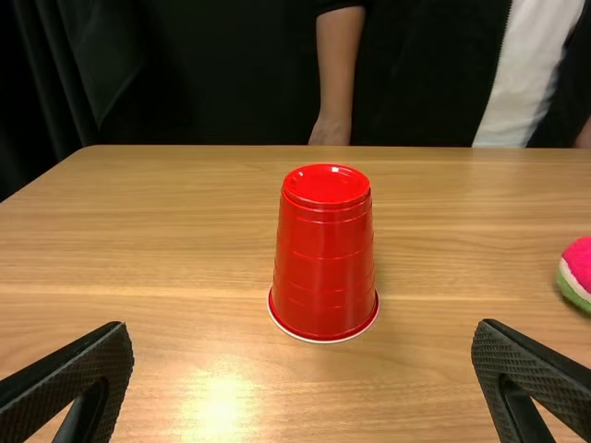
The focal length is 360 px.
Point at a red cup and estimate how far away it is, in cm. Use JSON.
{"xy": [323, 295], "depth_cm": 26.0}
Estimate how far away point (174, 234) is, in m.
0.40
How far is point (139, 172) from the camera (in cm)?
53.3
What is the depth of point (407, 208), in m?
0.44
